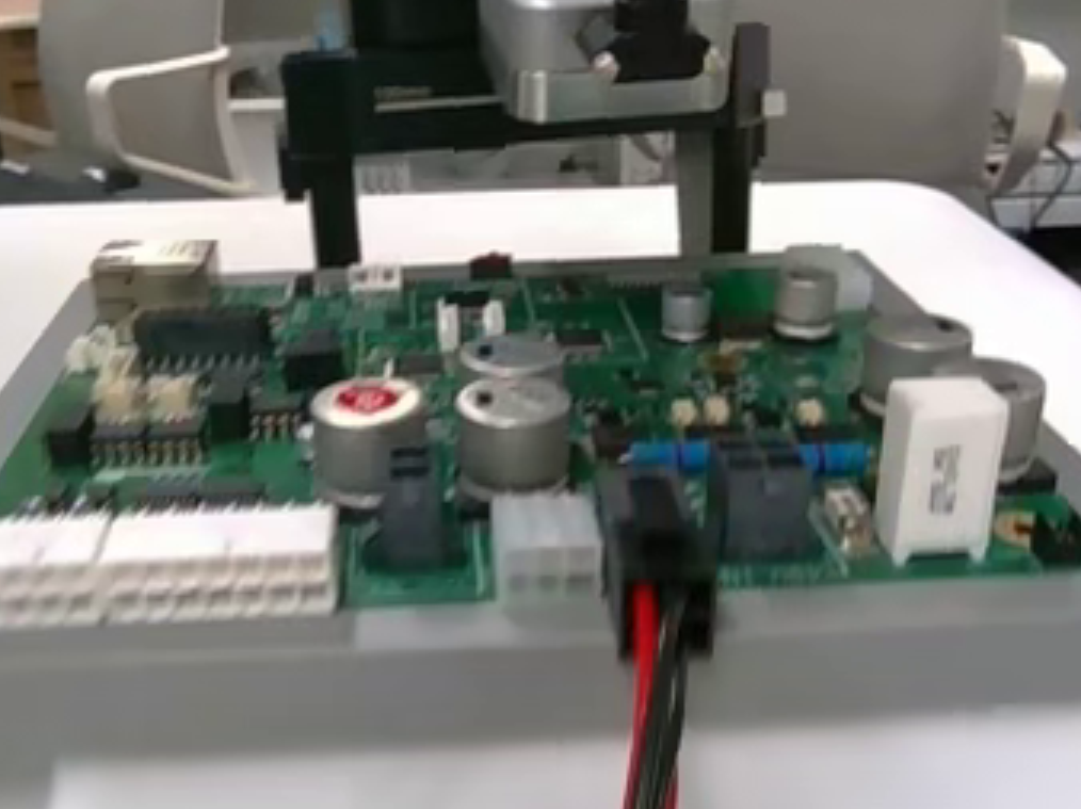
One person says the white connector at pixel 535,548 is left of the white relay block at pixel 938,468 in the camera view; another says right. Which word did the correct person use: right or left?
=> Left
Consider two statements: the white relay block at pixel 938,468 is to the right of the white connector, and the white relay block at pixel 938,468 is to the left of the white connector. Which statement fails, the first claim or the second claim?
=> The second claim
